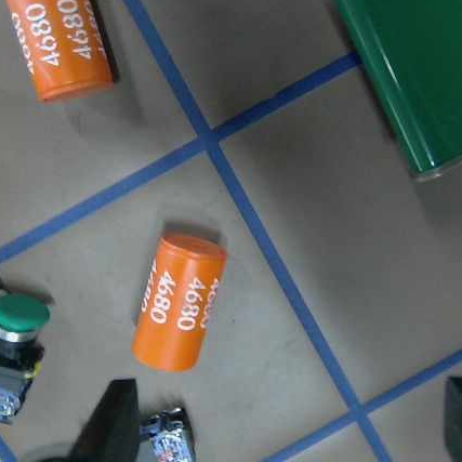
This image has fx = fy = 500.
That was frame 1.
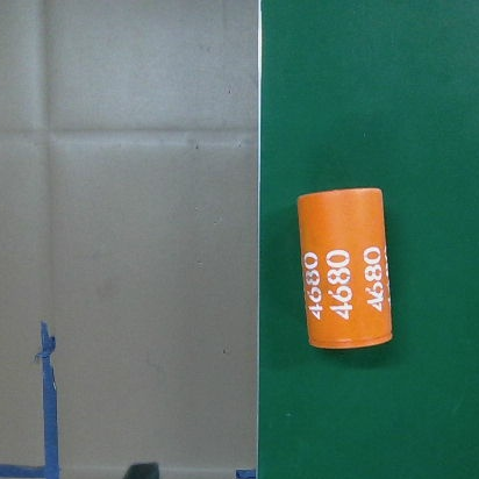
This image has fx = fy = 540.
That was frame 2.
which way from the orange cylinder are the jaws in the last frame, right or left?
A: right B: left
B
